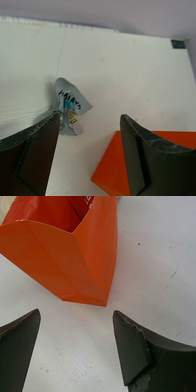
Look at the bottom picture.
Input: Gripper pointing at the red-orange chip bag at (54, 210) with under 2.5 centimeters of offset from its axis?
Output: no
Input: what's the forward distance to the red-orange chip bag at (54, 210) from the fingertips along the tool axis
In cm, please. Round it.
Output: It's 13 centimeters.
